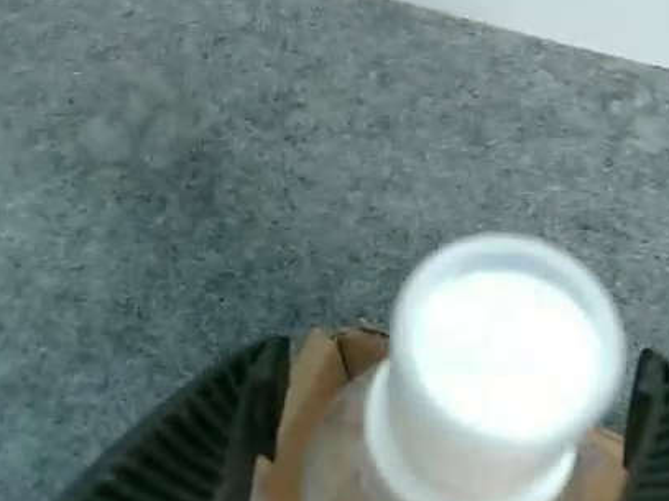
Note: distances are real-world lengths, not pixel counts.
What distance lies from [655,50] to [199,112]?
15.1 cm

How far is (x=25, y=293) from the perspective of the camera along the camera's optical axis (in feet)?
0.715

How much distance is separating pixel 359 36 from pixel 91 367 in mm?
138

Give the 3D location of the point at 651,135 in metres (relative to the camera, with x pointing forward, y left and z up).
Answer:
(0.228, -0.100, 0.036)

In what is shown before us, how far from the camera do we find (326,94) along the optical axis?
0.801 ft

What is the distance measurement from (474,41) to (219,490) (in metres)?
0.197

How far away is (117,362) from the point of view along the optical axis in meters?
0.206

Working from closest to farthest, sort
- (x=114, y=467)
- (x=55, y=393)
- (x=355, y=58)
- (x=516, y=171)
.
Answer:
(x=114, y=467), (x=55, y=393), (x=516, y=171), (x=355, y=58)

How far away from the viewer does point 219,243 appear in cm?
22.1

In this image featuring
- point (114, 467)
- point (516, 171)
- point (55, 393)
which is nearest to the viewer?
point (114, 467)

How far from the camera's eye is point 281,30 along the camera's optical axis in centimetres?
25.9

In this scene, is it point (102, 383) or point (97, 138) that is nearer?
point (102, 383)

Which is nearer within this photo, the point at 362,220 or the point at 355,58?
the point at 362,220

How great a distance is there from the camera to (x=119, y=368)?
0.205 meters

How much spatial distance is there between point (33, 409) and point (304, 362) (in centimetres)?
8.5

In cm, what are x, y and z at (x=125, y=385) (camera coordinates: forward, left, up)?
(20.3, 5.5, -3.6)

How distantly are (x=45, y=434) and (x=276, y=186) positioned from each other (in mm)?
93

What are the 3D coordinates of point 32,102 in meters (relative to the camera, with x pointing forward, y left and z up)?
(0.251, 0.100, 0.049)

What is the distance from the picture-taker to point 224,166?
234 millimetres

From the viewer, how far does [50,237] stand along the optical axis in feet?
0.741

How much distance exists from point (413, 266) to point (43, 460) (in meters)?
0.109

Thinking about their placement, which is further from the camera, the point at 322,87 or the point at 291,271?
the point at 322,87

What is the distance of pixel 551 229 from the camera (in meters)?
0.215
